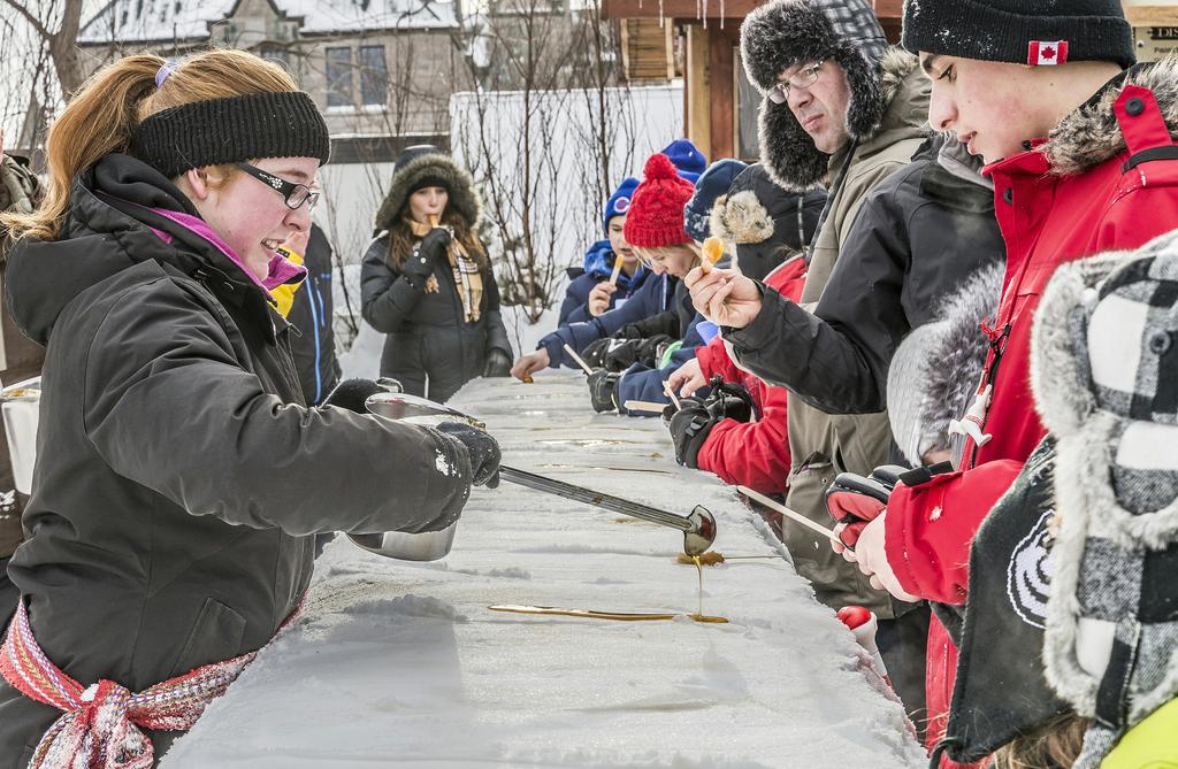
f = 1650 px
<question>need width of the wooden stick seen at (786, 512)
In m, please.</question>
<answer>0.01 m.</answer>
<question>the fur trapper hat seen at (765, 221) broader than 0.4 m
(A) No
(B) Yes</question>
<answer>A</answer>
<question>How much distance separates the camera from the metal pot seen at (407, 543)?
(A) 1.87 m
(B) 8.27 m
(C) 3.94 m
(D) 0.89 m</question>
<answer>A</answer>
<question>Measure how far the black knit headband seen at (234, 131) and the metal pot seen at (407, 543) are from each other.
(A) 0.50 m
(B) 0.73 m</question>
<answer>A</answer>
